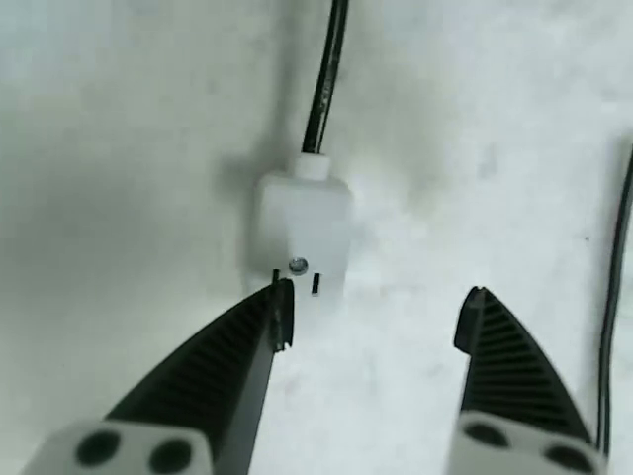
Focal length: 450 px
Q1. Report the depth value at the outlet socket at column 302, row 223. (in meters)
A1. 0.148m

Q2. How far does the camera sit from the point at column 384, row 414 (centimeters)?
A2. 17.3cm

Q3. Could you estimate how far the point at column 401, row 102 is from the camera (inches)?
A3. 5.7in

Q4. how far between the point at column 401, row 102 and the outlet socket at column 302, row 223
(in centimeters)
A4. 5.0cm

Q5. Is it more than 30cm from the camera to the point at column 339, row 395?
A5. Nope

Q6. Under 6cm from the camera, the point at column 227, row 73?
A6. Nope

